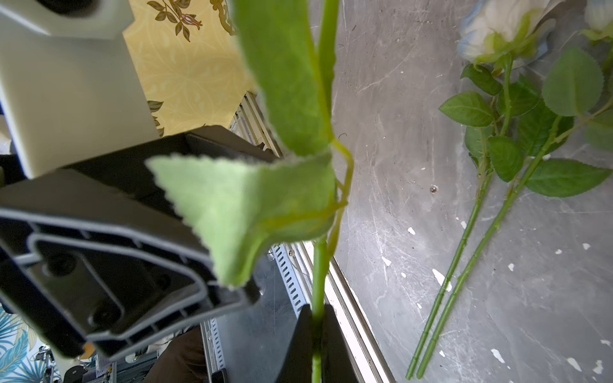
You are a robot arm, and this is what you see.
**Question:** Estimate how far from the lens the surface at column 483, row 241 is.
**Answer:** 9.3 in

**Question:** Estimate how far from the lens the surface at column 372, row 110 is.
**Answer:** 13.5 in

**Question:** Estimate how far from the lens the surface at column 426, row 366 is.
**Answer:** 10.4 in

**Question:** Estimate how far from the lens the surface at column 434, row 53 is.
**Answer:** 11.4 in

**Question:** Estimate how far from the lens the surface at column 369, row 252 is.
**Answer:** 12.8 in

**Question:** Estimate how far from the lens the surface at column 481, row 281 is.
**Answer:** 9.3 in

